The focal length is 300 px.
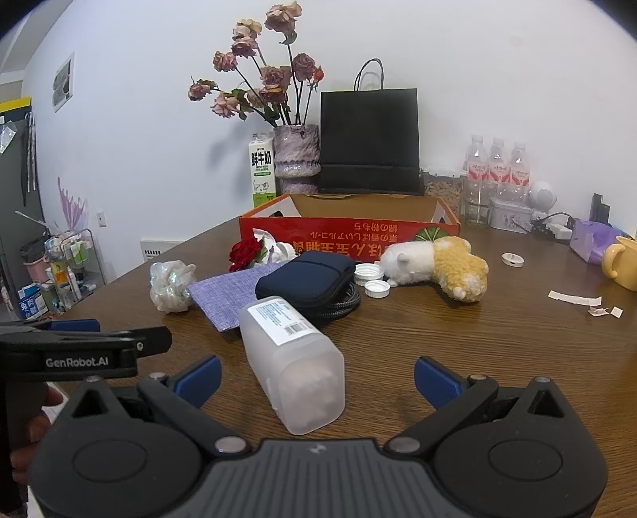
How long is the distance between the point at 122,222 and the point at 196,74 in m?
0.878

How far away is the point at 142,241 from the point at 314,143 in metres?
1.036

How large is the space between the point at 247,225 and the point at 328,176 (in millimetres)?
381

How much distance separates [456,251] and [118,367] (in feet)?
1.152

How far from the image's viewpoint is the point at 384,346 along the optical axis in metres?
0.267

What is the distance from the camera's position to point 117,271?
1491 millimetres

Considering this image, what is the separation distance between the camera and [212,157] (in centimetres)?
96.7

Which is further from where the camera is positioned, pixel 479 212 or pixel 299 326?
pixel 479 212

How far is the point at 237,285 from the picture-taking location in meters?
0.333

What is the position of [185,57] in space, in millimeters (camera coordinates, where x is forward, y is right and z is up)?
(804, -522, 896)

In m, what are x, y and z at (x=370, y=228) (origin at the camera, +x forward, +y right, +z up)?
(0.402, 0.071, 0.082)

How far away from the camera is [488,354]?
0.792ft

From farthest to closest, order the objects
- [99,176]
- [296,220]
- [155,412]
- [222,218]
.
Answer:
[99,176] > [222,218] > [296,220] > [155,412]

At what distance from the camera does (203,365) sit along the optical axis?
0.110 metres

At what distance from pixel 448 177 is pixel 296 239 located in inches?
17.67

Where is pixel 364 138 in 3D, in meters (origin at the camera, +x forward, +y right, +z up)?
(0.674, 0.114, 0.376)

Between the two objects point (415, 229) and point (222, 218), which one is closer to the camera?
point (415, 229)

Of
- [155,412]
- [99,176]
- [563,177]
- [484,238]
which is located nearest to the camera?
[155,412]

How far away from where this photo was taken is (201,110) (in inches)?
35.16

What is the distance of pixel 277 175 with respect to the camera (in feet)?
2.579

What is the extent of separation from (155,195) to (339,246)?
1.106 metres

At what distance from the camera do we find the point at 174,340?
28.6cm

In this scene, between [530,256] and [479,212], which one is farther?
[479,212]
